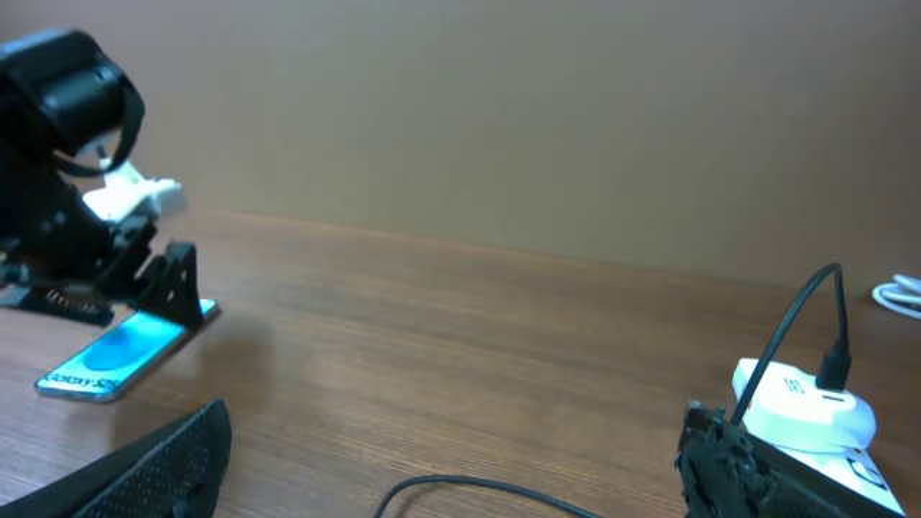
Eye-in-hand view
Where the phone is the reference, is the white adapter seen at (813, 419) right or left of it in the photo?
=> Right
Does the white adapter span less than 6 cm in width?
=> Yes
